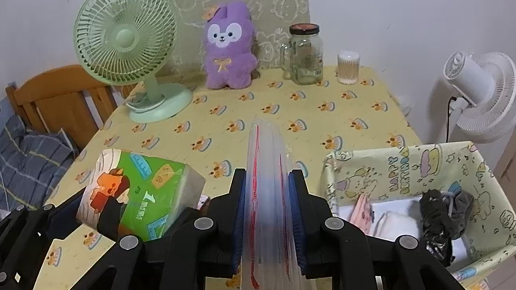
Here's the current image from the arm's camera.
The true width of the purple plush toy at <228, 63> is 119 mm.
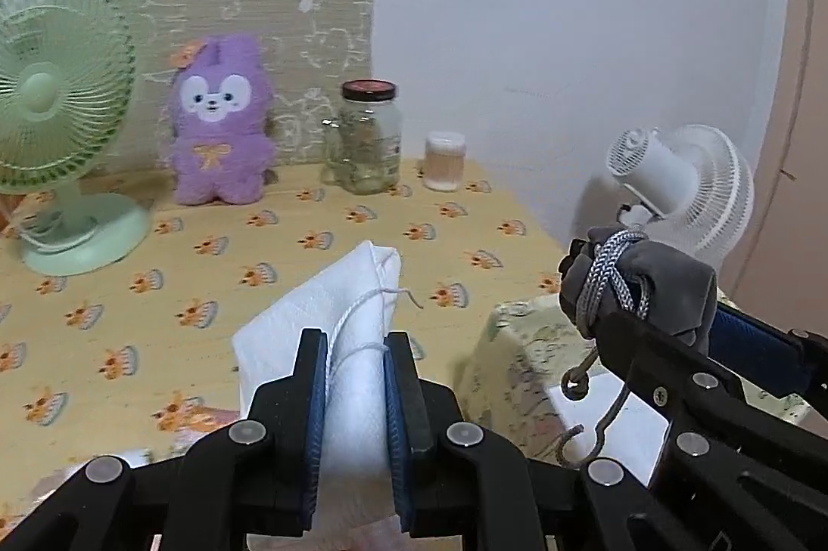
The true width of the small container at <362, 140> is 99 mm.
